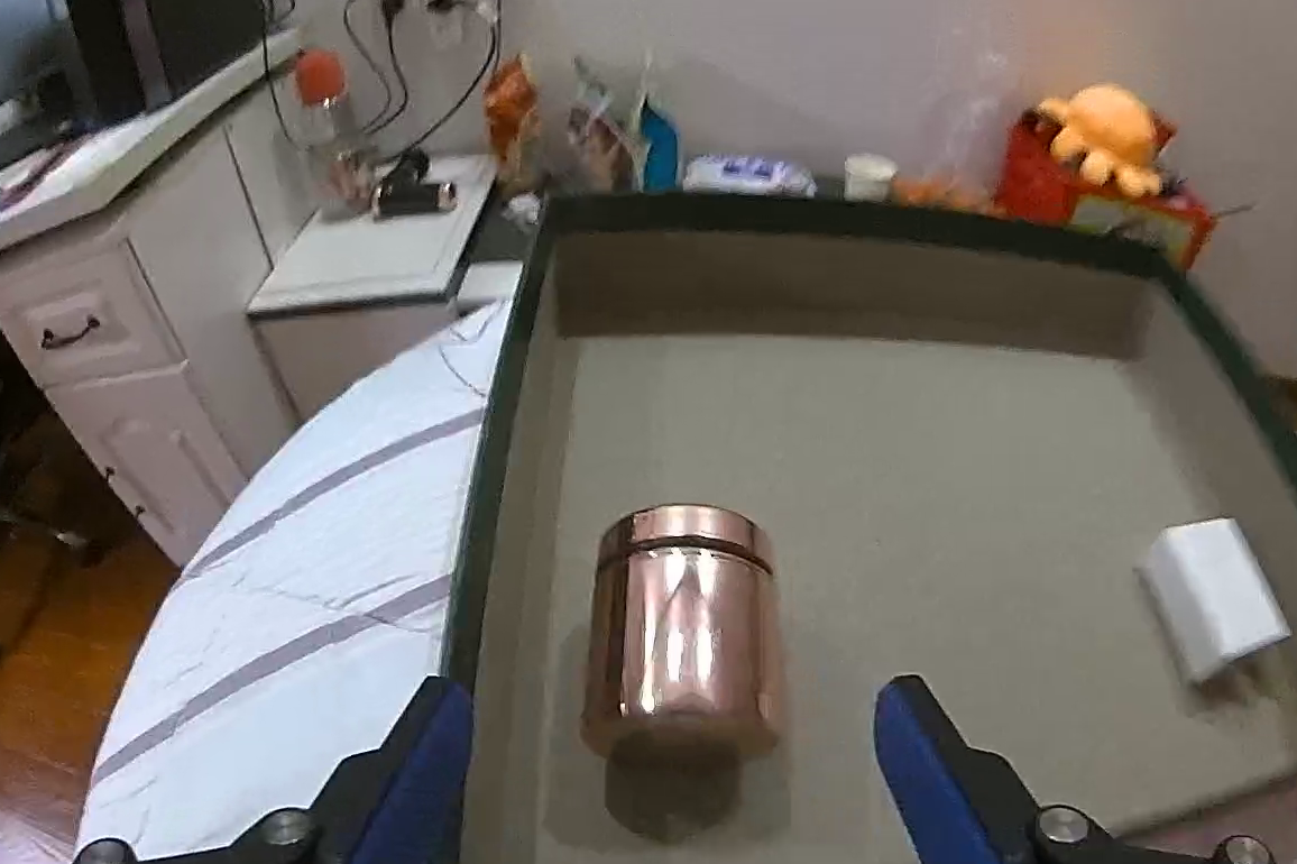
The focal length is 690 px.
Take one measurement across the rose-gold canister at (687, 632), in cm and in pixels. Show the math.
Actual size ~ 4.2 cm
Edge pixels: (591, 632), (776, 632)
Size in the image = 776 - 591 = 185 px
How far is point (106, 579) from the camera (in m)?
1.009
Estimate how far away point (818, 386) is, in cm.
25.8
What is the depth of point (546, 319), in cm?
24.0
